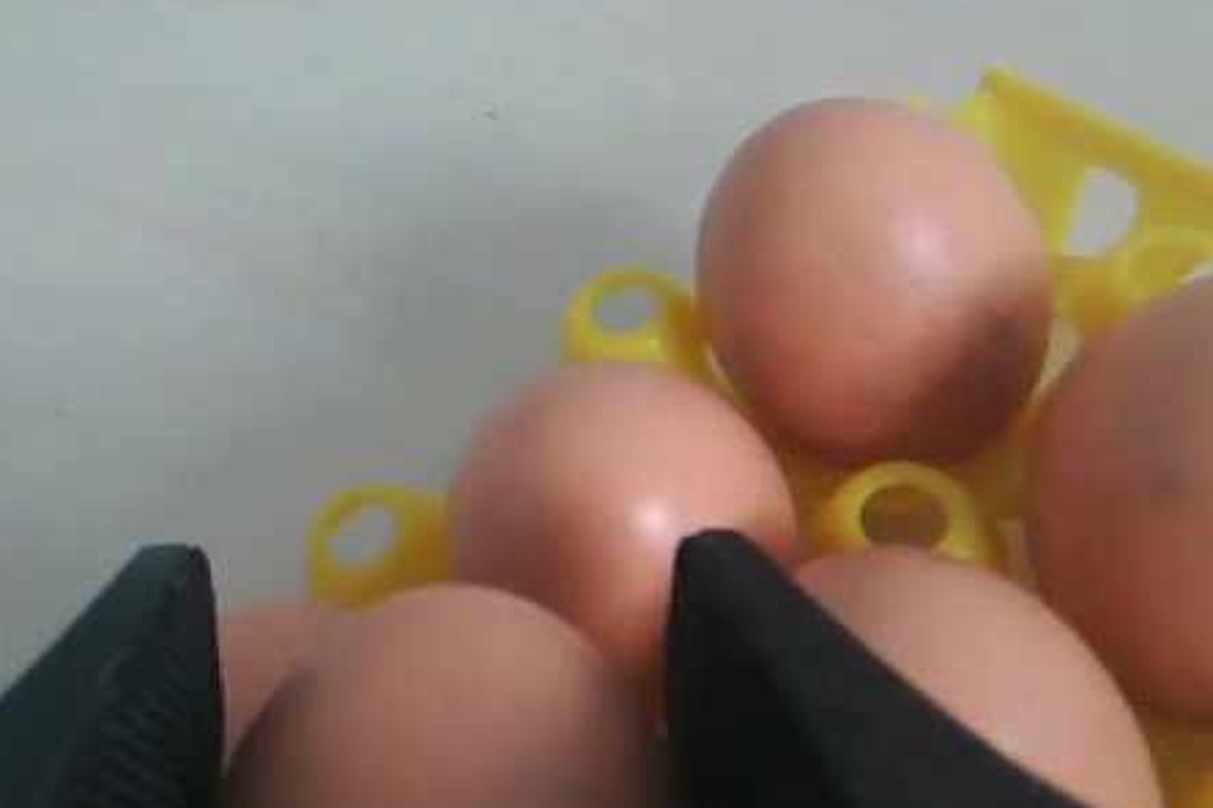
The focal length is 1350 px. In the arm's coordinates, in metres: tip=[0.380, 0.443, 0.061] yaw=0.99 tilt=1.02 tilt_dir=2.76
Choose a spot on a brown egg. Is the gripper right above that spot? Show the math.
Brown egg: pixel (444, 787)
Where the gripper would land: (441, 642)
Gap right in the image ≈ 0.006 m
Gap up in the image ≈ -0.019 m
Image right, in the arm's axes = (cos(yaw), sin(yaw)) = (cos(0.99), sin(0.99)) = (0.549, 0.836)
Image up, in the arm's axes = (-sin(yaw), cos(yaw)) = (-0.836, 0.549)
Move = gap right × image right + gap up × image up = 0.006 × (0.549, 0.836) + (-0.019) × (-0.836, 0.549) = (0.019, -0.005) m
New position = tip + move = (0.380, 0.443) + (0.019, -0.005) = (0.399, 0.438) m
Length of the move = √(0.019² + (-0.005)²) = 0.01965 m
Lined up (within 0.02 m)? 0.01965 < 0.02, so yes
